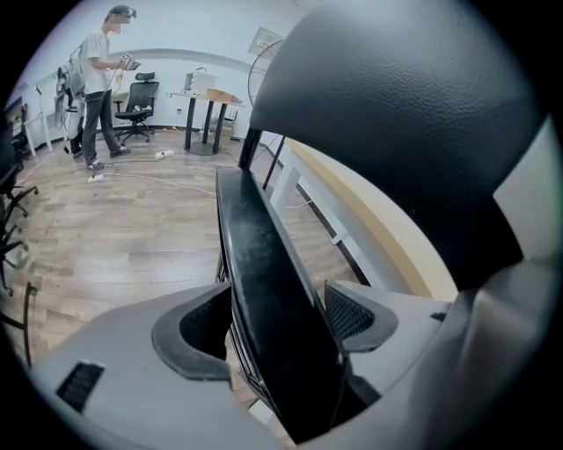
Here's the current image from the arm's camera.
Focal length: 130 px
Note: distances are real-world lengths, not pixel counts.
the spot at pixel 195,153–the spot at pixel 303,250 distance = 1.89m.
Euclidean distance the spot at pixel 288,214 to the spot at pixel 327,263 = 0.64m.
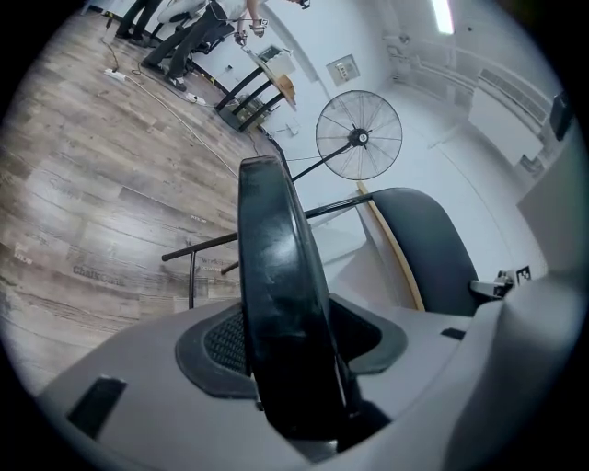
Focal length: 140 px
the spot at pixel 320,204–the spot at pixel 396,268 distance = 1.57m.
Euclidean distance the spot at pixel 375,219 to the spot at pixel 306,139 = 2.71m.
